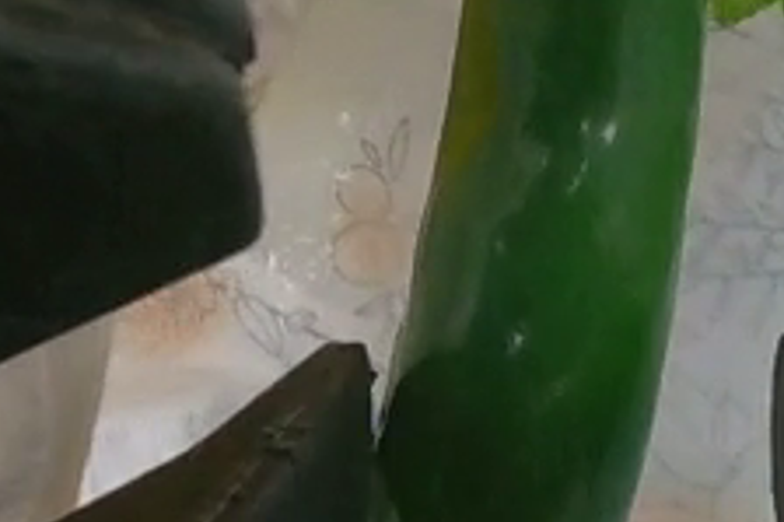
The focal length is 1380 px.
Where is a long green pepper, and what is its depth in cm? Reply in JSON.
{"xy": [530, 359], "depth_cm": 13.7}
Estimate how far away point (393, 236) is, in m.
0.226
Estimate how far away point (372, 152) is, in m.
0.224
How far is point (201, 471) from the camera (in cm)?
10.6
